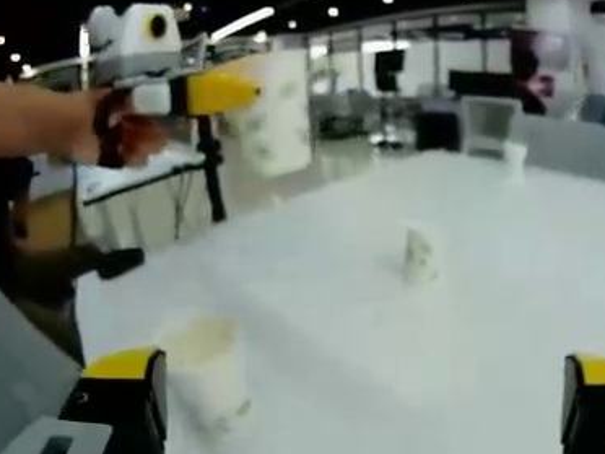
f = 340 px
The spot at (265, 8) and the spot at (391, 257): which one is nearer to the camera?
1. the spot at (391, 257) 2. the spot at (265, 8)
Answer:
1.
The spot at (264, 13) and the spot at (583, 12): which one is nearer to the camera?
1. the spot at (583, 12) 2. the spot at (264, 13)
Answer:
1.
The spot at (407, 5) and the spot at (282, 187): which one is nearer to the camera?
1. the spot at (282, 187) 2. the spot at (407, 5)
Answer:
1.
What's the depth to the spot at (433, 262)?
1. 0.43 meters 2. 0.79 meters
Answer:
1.
